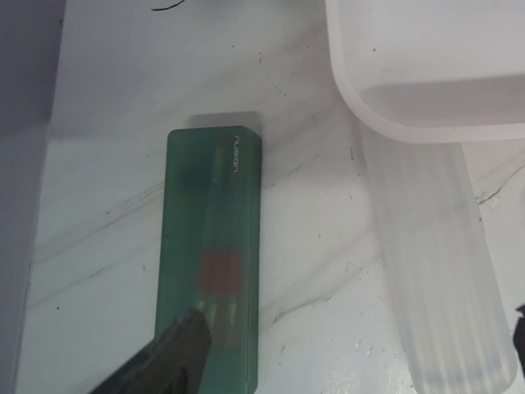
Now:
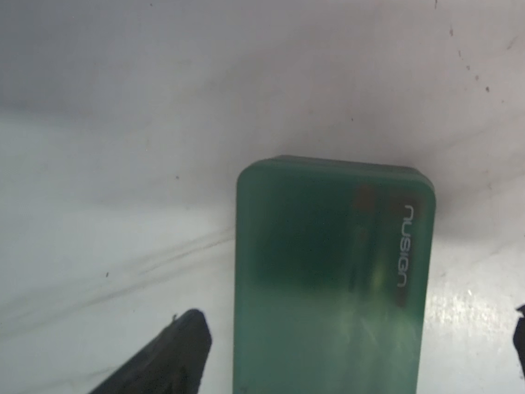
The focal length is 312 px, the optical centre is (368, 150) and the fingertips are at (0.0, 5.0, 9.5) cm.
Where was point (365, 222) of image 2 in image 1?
[221, 147]
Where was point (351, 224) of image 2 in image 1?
[215, 149]
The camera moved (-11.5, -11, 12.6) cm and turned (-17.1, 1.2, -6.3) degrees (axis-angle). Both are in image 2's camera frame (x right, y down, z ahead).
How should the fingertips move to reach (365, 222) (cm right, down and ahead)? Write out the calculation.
In image 1: (221, 147)
Lens distortion: small
With the camera's turn undone = (221, 147) rotated by (17.1, -1.2, 6.3) degrees = (211, 32)
Disparity in y = 32 - 222 = -190 px
Pixels from centre = 32 - 150 = -118 px
Depth = (focal length * move down - pixels from centre * move ahead) / disparity = (312 * (-11) - (-118) * 12.6) / (-190) = (-3432 - (-1486.8)) / (-190) = -1945.2 / (-190) = 10.2 cm
Right of the camera ≈ -0.1 cm
Down from the camera ≈ 2.2 cm
From the fingertips = (right, down, depth) - fingertips = (-0.1, 2.2, 10.2) - (0.0, 5.0, 9.5) = (-0.1, -2.8, 0.7) cm
Between the fingers? no
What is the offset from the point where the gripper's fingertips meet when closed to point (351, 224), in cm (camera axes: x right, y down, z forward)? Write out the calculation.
In image 1: (215, 149)
Lens distortion: small
With the camera's turn undone = (215, 149) rotated by (17.1, -1.2, 6.3) degrees = (204, 34)
Disparity in y = 34 - 224 = -190 px
Pixels from centre = 34 - 150 = -116 px
Depth = (focal length * move down - pixels from centre * move ahead) / disparity = (312 * (-11) - (-116) * 12.6) / (-190) = (-3432 - (-1461.6)) / (-190) = -1970.4 / (-190) = 10.4 cm
Right of the camera ≈ -0.5 cm
Down from the camera ≈ 2.3 cm
From the fingertips = (right, down, depth) - fingertips = (-0.5, 2.3, 10.4) - (0.0, 5.0, 9.5) = (-0.5, -2.7, 0.9) cm
Between the fingers? no
